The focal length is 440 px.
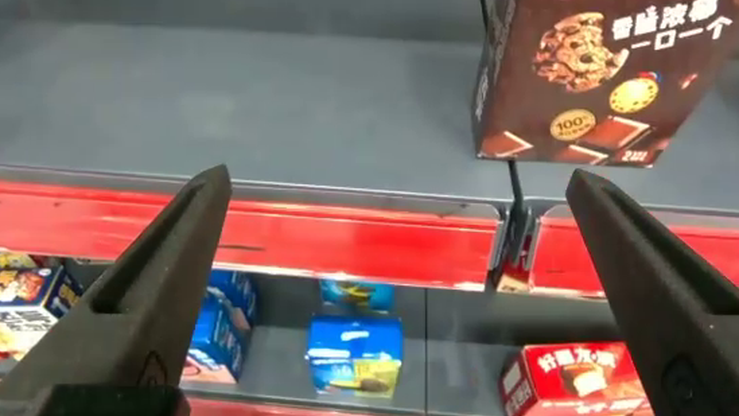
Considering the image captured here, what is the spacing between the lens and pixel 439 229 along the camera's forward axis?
21.1cm

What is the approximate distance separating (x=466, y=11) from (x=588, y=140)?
0.540 feet

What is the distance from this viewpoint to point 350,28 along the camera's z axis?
30.9cm

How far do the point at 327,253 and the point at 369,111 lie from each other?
8.8 cm

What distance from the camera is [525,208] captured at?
0.701 ft

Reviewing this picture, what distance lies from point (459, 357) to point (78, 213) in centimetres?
49.2

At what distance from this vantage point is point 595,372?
460 millimetres

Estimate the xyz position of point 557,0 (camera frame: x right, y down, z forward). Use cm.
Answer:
(7.0, -7.7, 15.9)

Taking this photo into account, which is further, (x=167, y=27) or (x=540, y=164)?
(x=167, y=27)

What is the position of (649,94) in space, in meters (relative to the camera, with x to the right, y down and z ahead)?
(0.122, -0.049, 0.188)

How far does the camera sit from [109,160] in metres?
0.230

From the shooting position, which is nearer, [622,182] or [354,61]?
[622,182]

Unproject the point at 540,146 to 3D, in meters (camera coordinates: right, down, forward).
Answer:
(0.085, -0.031, 0.216)

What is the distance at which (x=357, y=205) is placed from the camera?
8.40 inches

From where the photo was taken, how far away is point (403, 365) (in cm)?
58.6

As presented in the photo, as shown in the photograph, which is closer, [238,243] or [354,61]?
[238,243]

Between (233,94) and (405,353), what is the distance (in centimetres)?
44.3

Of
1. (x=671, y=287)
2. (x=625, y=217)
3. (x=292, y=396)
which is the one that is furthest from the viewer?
(x=292, y=396)

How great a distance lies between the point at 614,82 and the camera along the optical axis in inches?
7.24

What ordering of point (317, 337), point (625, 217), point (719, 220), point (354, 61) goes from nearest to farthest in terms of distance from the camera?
point (625, 217) < point (719, 220) < point (354, 61) < point (317, 337)

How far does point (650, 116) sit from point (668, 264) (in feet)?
0.449

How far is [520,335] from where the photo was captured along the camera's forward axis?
60.6 centimetres

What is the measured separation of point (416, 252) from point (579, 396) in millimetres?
344
